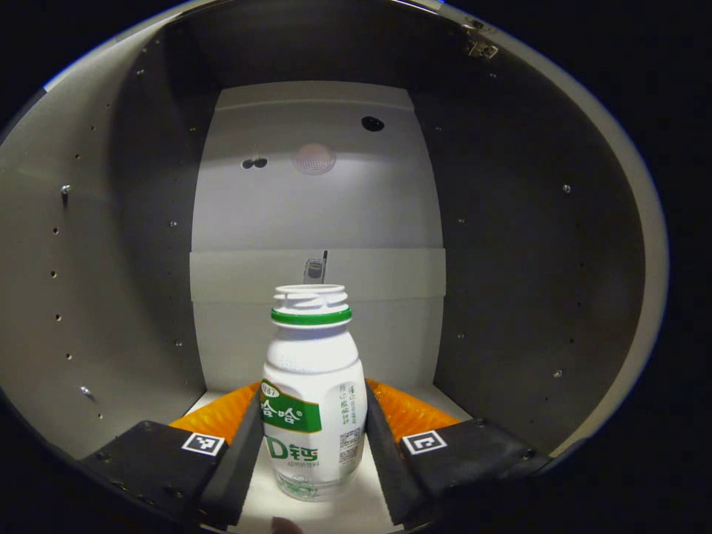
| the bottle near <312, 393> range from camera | 8.8 cm. |
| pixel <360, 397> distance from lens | 10.2 cm. |
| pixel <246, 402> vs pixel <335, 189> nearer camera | Pixel <246, 402>. |
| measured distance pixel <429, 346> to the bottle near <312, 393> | 25.6 cm. |
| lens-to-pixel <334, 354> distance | 9.7 cm. |
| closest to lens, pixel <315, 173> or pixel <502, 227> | Pixel <502, 227>. |
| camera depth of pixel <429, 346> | 30.4 cm. |
